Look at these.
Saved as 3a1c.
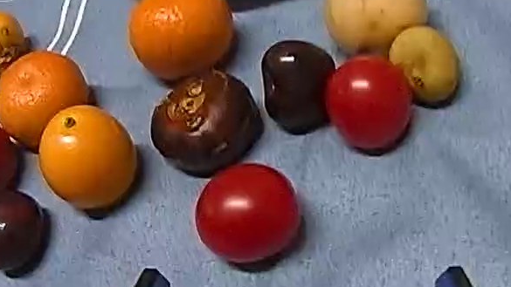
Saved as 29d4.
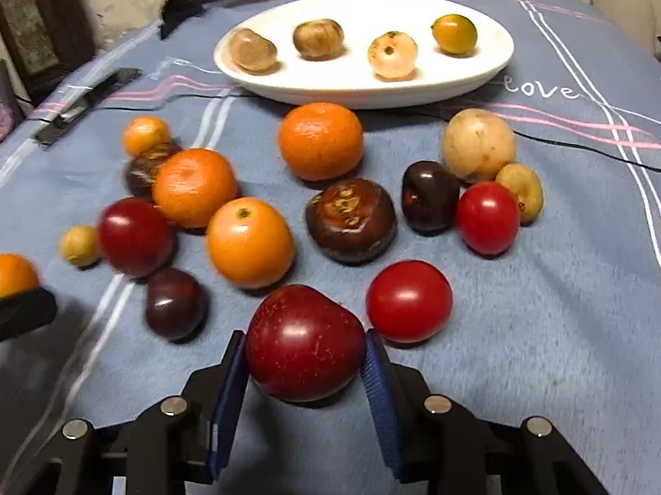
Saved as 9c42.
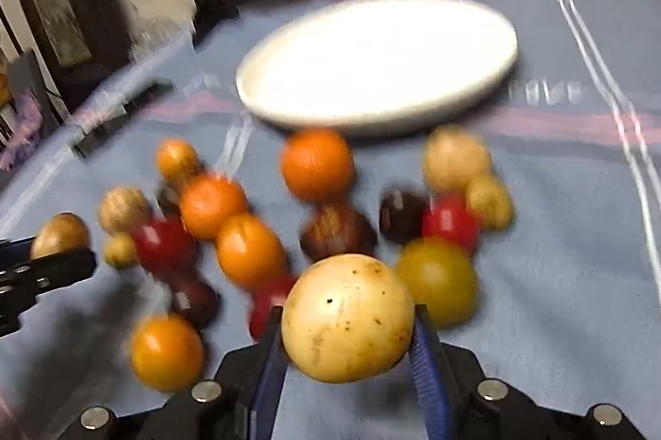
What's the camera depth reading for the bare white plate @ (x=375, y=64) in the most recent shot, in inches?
Roughly 14.0in.

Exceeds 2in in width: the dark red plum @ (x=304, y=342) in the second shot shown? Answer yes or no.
no

